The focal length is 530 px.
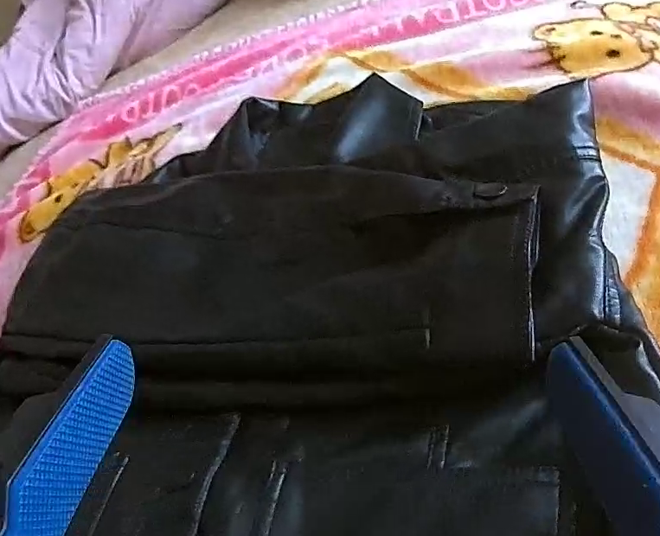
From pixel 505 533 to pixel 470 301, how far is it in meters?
0.103

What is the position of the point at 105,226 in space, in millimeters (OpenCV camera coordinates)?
(-173, -28, 384)

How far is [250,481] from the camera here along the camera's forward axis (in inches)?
9.44

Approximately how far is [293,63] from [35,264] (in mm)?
360

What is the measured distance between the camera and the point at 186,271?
13.48 inches

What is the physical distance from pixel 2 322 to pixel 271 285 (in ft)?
1.017

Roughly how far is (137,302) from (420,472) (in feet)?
0.687

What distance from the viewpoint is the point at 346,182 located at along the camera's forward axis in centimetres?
32.6

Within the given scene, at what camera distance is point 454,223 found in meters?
0.258

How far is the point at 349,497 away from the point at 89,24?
935 mm

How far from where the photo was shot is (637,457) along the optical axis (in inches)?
2.87

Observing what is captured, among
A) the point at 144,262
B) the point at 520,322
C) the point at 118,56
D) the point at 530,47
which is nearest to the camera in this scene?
the point at 520,322

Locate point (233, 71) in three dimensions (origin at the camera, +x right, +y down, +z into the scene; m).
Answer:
(-0.127, -0.254, 0.652)

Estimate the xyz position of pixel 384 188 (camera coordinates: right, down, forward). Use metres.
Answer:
(0.031, -0.046, 0.301)

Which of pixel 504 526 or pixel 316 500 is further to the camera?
pixel 316 500

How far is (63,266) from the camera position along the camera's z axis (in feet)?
1.213

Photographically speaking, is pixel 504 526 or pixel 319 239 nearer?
pixel 504 526

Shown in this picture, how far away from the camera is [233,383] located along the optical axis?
0.913 ft

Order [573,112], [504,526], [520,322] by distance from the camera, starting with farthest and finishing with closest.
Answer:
[573,112]
[520,322]
[504,526]

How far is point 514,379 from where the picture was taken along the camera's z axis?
0.754ft

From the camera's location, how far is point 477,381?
0.233 meters

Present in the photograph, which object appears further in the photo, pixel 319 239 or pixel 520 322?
pixel 319 239

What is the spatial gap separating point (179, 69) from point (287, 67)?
0.253m
